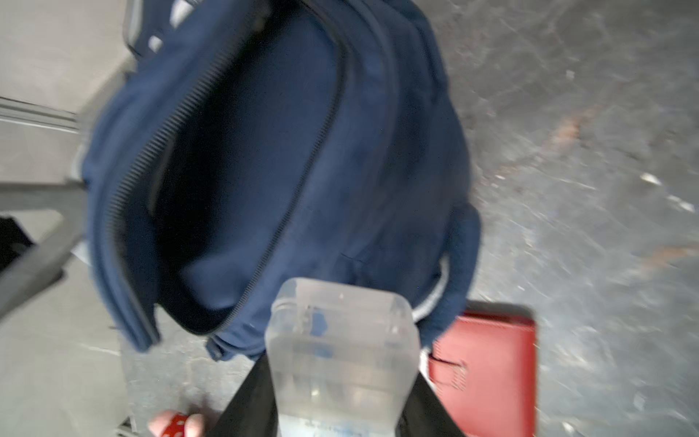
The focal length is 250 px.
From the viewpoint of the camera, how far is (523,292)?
20.5 centimetres

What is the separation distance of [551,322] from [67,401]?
90.4 cm

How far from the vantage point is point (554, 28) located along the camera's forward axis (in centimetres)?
18.4

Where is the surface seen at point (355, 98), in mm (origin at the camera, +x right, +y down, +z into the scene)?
(9, -53, 115)

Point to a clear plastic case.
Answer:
(340, 340)

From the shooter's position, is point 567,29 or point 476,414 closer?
point 567,29

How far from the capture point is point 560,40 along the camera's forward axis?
18.3 cm

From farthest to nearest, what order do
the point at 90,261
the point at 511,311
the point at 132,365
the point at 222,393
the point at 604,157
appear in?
the point at 132,365, the point at 222,393, the point at 511,311, the point at 604,157, the point at 90,261

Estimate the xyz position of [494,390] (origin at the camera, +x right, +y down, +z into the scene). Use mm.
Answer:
(135, 138, 208)

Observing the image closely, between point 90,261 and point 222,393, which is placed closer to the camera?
point 90,261

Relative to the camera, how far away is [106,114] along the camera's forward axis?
0.373ft

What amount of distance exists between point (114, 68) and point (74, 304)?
51.1 cm

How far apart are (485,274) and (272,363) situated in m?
0.216

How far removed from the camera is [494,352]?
206 mm

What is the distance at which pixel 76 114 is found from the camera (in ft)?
1.956

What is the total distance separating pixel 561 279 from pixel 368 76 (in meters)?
0.210

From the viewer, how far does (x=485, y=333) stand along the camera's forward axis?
208mm

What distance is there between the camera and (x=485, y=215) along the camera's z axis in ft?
0.700
